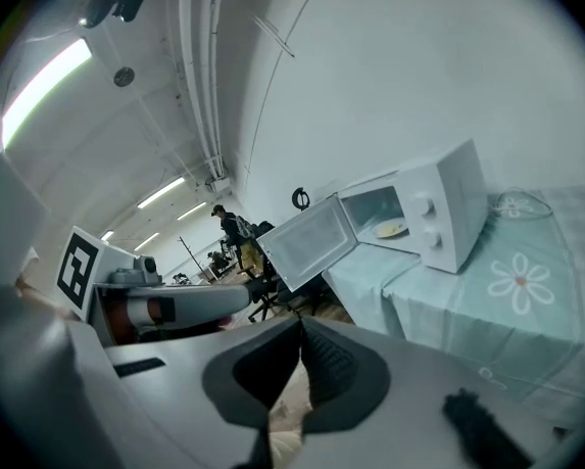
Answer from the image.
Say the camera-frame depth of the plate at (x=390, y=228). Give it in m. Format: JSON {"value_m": 0.472}
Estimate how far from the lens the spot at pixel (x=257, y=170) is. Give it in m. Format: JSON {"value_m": 2.291}
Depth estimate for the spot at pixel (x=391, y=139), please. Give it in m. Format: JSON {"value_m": 0.616}
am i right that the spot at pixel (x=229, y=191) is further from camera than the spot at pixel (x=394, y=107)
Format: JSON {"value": true}
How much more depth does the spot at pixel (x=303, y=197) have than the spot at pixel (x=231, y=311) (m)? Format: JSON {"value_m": 1.249}
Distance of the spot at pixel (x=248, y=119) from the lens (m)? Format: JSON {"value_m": 1.655}
